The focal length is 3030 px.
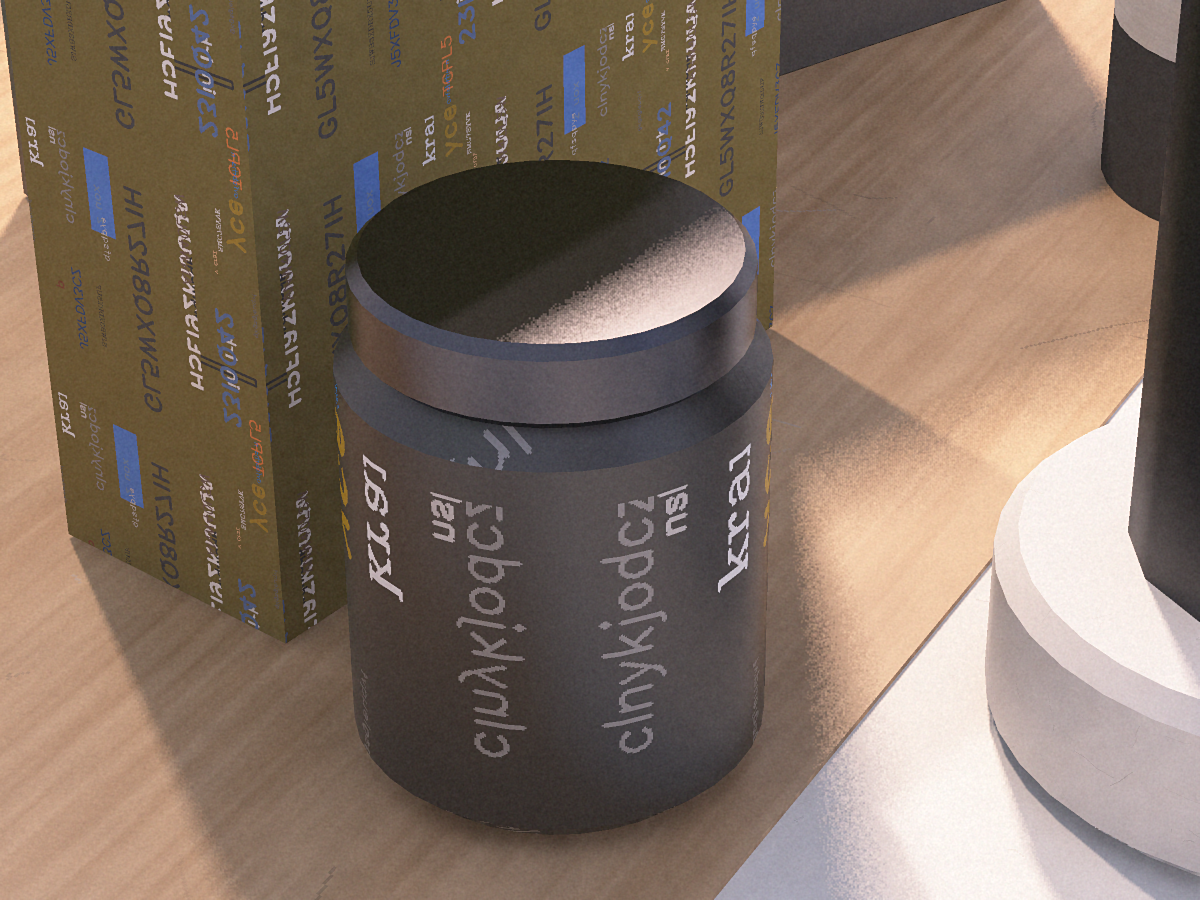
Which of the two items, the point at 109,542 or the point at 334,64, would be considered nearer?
the point at 334,64

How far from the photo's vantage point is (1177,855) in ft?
1.63

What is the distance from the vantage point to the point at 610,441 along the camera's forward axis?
0.47 meters

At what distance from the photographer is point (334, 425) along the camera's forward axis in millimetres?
547

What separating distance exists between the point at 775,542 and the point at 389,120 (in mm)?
117

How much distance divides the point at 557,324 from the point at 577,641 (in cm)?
5.3

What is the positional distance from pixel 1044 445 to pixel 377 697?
0.17m

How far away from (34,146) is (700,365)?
14.3 cm

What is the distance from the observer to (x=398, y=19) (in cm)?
52.3

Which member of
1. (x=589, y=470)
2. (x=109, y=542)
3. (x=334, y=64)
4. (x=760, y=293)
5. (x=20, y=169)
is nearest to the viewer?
(x=589, y=470)

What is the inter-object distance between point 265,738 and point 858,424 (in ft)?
0.50

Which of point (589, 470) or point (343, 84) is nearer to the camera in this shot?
point (589, 470)

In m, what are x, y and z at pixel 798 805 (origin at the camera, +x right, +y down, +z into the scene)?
(0.034, 0.061, 0.519)

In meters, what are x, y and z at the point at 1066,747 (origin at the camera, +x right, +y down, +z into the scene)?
(0.078, 0.050, 0.507)

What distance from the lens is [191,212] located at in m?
0.52

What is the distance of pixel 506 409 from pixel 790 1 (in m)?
0.32

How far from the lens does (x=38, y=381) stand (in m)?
0.64

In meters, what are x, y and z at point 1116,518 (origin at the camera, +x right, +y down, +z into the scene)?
(0.090, 0.012, 0.531)

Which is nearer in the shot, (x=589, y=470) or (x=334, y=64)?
(x=589, y=470)

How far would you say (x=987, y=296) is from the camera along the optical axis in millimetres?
668

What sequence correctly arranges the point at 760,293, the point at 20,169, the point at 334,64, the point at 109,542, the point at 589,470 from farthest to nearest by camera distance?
1. the point at 20,169
2. the point at 760,293
3. the point at 109,542
4. the point at 334,64
5. the point at 589,470

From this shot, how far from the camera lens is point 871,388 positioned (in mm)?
635

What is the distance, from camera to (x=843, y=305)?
66.5 centimetres
